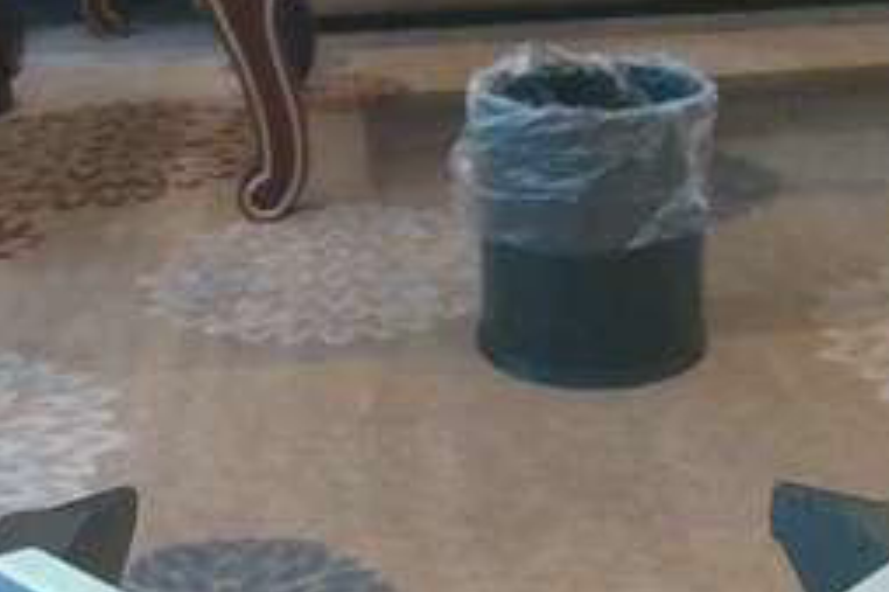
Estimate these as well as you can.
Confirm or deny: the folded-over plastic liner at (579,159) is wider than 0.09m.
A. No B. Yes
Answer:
B
